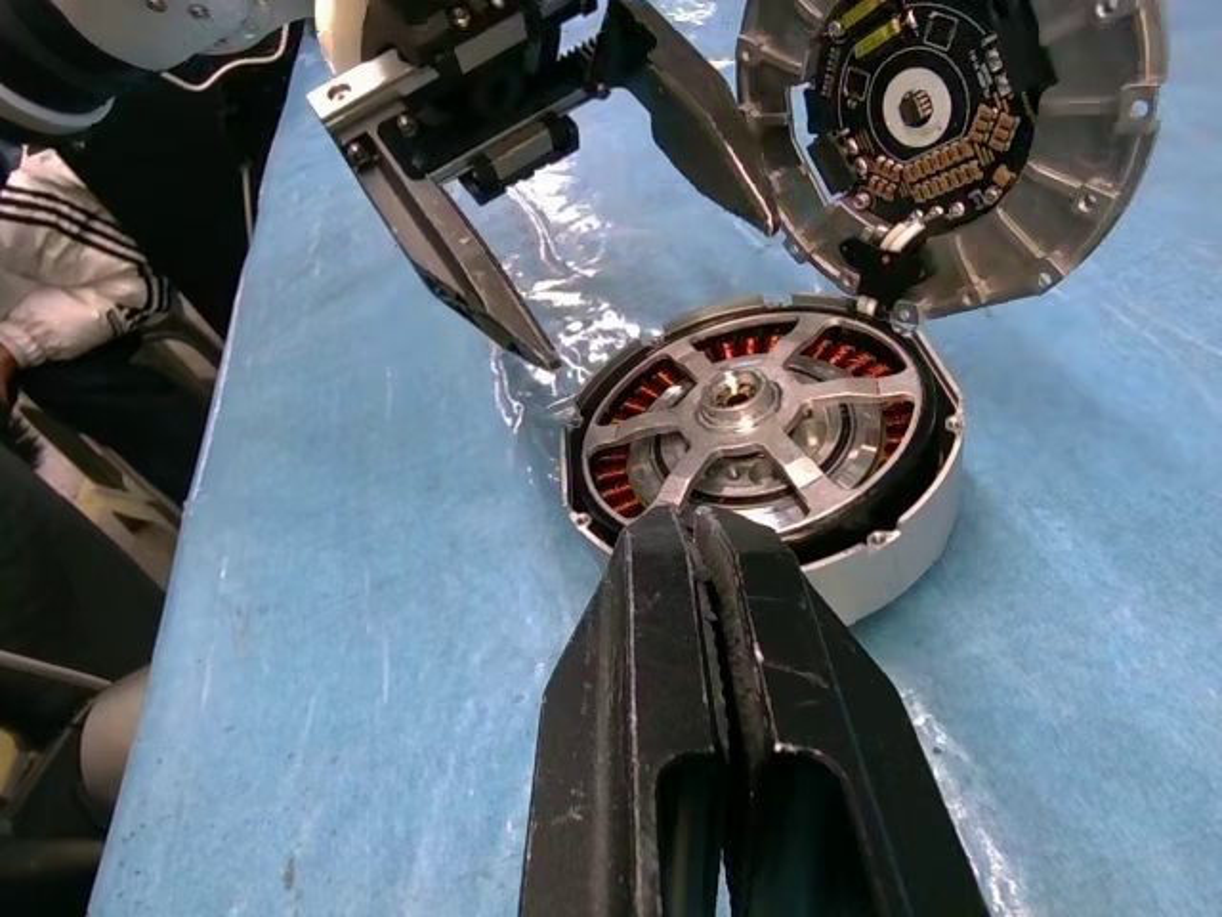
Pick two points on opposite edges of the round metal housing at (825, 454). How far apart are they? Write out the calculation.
Real size ≈ 8.2 cm
Edges: (588, 386), (957, 492)
Size in pixels = √((957 - 588)² + (492 - 386)²) = 384 px
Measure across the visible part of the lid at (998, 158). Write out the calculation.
Real size ≈ 8.0 cm
Edges: (764, 158), (1148, 158)
Size in pixels = 1148 - 764 = 384 px
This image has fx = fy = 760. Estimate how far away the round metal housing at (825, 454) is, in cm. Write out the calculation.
Depth = focal length × real size / size in pixels = 760 × 8.2 / 384 = 16.2 cm
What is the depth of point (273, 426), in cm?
28.7
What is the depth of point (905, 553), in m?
0.138
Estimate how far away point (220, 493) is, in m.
0.270
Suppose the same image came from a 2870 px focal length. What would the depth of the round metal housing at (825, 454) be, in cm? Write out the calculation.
Depth = focal length × real size / size in pixels = 2870 × 8.2 / 384 = 61.3 cm
